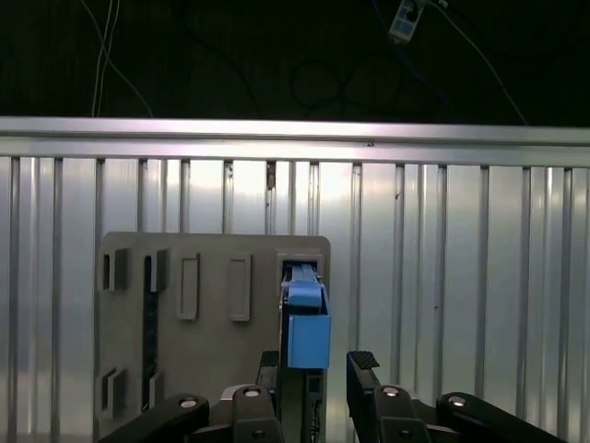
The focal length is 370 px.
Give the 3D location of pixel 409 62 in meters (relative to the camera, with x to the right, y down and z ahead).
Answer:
(0.370, -0.517, 1.151)

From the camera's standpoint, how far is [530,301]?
0.34m

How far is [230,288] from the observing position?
325mm

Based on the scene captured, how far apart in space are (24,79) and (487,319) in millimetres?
1446

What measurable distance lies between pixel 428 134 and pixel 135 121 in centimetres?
27.2

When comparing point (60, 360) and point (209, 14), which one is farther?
point (209, 14)

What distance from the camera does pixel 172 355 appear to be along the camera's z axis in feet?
1.09

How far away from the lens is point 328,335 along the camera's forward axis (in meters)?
0.18

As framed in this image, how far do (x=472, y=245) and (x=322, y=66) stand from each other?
3.168 feet

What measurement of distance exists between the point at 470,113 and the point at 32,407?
126.5 centimetres

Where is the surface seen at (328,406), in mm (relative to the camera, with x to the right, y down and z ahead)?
(33, 169, 340)

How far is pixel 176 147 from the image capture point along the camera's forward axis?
34.0 centimetres

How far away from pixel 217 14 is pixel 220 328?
1.14m

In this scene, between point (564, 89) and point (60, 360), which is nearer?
point (60, 360)

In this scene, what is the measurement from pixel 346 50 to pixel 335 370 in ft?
3.51

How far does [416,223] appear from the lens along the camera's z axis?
342 millimetres

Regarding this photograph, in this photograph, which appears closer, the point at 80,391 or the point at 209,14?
the point at 80,391

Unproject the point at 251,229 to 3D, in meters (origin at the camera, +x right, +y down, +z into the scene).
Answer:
(-0.039, 0.003, 0.340)

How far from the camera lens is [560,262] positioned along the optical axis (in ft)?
1.12

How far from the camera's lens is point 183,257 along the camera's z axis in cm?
32.2

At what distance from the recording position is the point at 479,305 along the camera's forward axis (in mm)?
342
